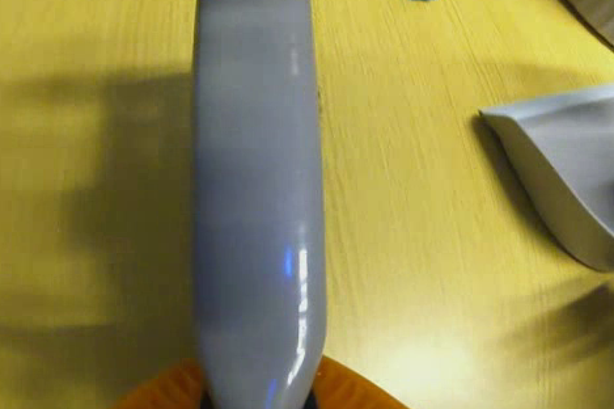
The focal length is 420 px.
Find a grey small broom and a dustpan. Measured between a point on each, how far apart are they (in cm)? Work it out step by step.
Grey small broom: pixel (258, 172), depth ≈ 10.3 cm
Dustpan: pixel (610, 178), depth ≈ 22.4 cm
Offset across the image ≈ 25.2 cm
Depth offset = 22.4 - 10.3 = 12.1 cm
Distance = √(offset across the image² + depth offset²) = √(25.2² + 12.1²) = 28.0 cm
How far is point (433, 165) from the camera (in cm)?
21.9
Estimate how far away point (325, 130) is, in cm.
22.2
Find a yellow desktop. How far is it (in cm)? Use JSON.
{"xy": [15, 119], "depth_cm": 20.8}
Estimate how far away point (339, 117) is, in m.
0.226
